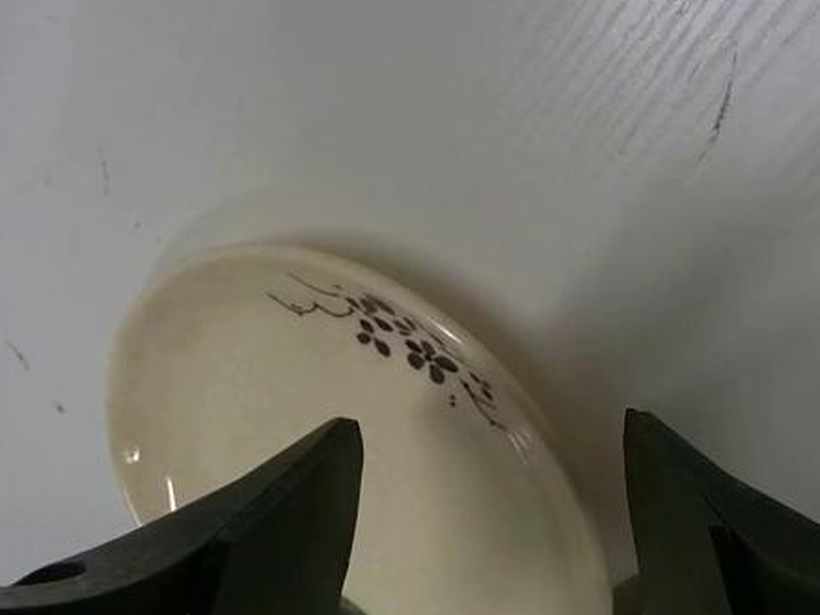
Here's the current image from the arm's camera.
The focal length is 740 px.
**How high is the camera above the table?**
5.4 in

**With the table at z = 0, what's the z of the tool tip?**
0.8 in

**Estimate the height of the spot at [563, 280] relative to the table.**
0.0 in

